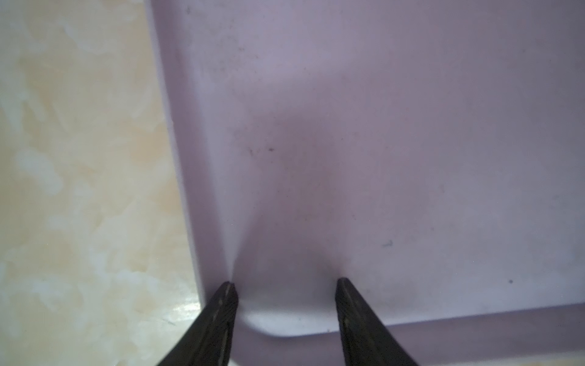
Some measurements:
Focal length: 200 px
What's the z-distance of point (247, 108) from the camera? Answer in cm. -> 9.5 centimeters
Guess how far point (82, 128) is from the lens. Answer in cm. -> 9.7 centimeters
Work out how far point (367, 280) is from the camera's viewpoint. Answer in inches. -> 4.0 inches
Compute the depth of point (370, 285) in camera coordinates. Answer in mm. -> 102 millimeters
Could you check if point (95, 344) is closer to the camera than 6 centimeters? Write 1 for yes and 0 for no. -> 0
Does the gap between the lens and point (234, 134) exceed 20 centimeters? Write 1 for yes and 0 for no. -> 0
